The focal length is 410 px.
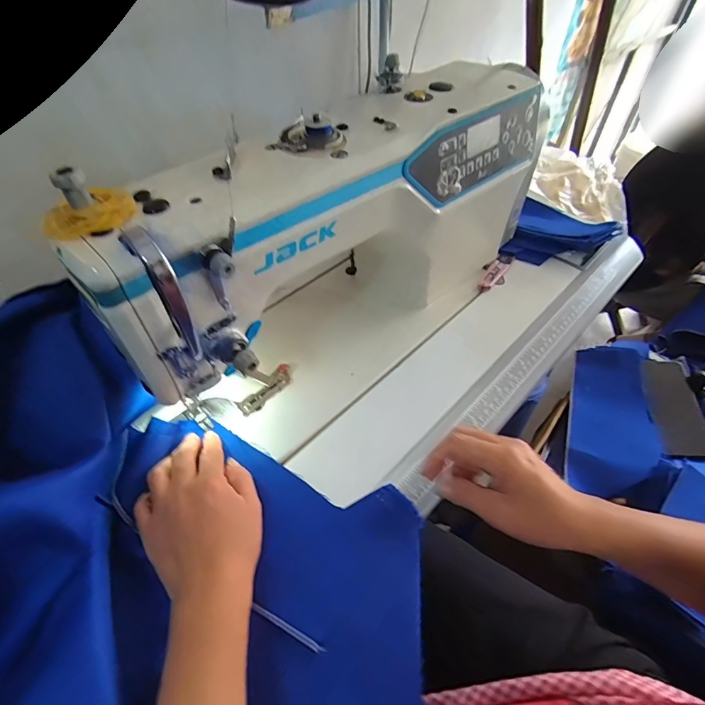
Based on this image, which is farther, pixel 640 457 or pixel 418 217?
pixel 640 457

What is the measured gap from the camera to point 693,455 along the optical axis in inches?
24.20

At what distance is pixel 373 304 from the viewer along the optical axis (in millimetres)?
527

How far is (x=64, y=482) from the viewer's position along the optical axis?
0.922ft

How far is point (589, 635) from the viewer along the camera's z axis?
1.496 feet

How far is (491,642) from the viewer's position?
44.4cm

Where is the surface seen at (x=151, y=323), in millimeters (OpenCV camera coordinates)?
(-130, -19, 266)

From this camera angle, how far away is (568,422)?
0.650 metres

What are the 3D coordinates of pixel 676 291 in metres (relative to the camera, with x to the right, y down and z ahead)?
(0.917, -0.172, 1.165)

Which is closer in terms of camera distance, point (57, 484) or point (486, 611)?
point (57, 484)

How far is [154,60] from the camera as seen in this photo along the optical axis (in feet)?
1.932

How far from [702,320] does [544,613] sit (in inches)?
35.31

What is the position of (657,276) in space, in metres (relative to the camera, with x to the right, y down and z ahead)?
(0.865, -0.214, 1.166)

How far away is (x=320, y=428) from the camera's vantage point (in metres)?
0.427

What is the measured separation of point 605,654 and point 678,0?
2415 mm

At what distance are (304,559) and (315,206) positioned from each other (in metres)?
0.274

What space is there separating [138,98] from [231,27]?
0.187 m

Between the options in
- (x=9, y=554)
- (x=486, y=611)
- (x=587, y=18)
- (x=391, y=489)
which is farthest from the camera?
(x=587, y=18)

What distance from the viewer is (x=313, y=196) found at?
295mm

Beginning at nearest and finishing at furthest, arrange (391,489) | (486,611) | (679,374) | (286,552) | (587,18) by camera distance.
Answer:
(286,552) < (391,489) < (486,611) < (679,374) < (587,18)

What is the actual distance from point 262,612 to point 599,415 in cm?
59.1

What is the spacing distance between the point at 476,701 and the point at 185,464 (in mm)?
351
